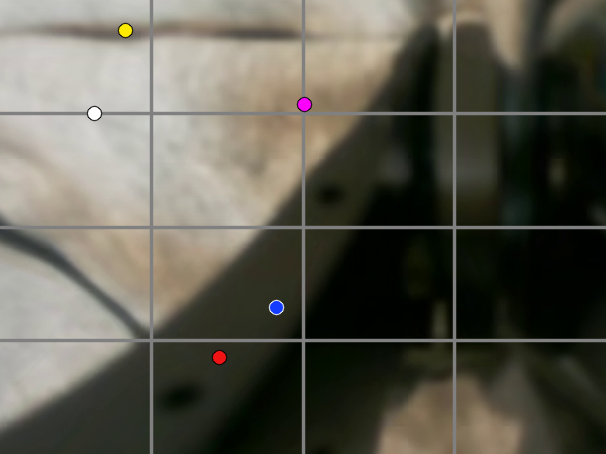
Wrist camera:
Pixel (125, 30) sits 6.2 in from the camera.
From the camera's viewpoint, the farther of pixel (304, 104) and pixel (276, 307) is pixel (304, 104).
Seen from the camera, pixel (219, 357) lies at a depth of 2.7 in.
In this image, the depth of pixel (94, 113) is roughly 6.4 in.
